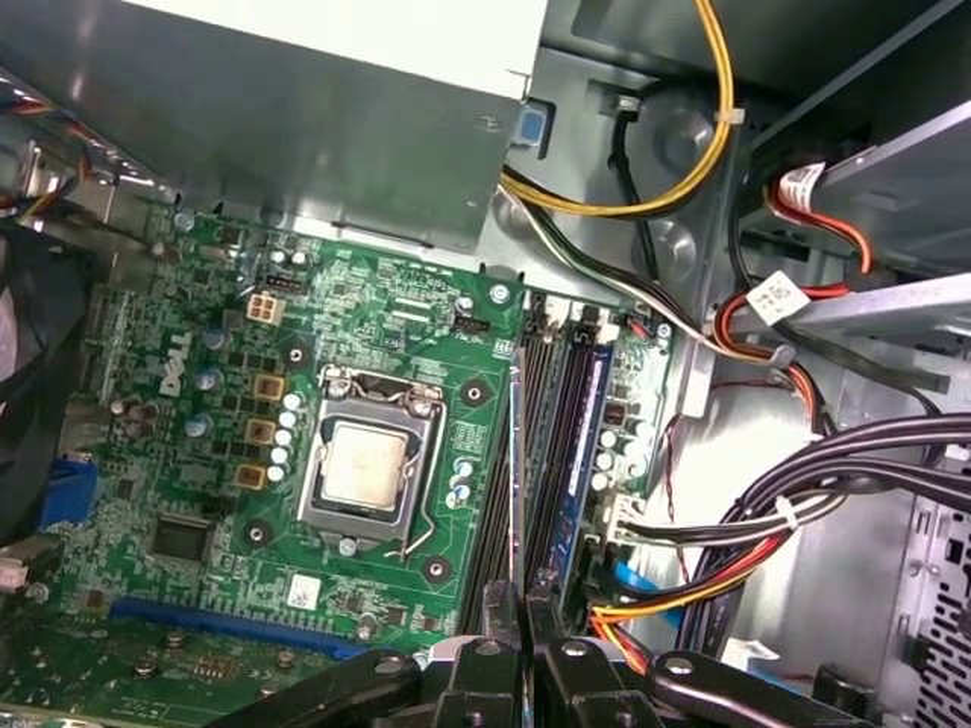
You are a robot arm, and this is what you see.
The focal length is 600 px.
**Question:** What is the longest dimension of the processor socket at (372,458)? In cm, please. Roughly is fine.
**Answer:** about 7 centimeters

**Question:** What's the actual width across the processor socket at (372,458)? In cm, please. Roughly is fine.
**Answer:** about 5 centimeters

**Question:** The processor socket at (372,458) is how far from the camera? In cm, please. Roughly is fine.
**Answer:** about 24 centimeters

